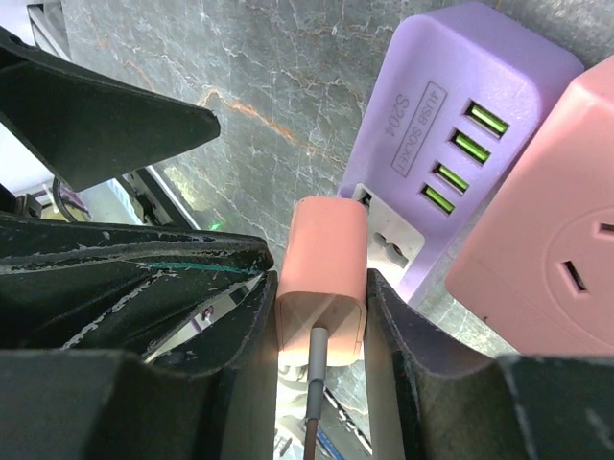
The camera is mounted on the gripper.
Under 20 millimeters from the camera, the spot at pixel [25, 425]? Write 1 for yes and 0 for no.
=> 0
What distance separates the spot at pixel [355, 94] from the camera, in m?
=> ~0.177 meters
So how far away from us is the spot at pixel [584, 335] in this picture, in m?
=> ~0.082 meters
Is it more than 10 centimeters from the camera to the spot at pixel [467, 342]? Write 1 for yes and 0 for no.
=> 1
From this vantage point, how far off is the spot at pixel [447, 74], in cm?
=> ~11.1 centimeters
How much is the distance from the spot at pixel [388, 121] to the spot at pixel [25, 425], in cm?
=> ~12.2 centimeters
